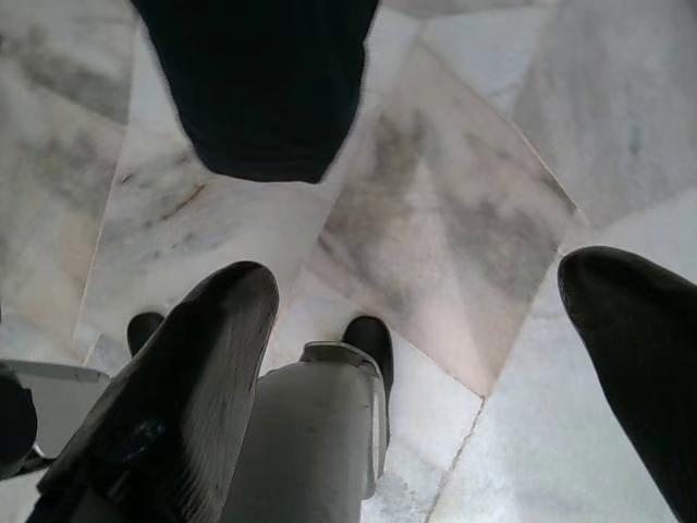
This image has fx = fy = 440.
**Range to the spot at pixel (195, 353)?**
Roughly 0.064 meters

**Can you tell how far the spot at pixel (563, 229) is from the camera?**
Roughly 0.612 meters

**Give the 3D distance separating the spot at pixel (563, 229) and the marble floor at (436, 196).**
Roughly 0.183 meters

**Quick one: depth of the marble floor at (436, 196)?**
Roughly 0.624 meters

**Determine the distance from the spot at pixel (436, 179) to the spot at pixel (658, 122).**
Roughly 0.321 meters

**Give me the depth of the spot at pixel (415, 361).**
Roughly 0.614 meters

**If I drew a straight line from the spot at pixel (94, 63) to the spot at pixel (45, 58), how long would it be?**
Roughly 0.080 meters

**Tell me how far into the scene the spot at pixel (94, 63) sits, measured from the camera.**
Roughly 0.669 meters

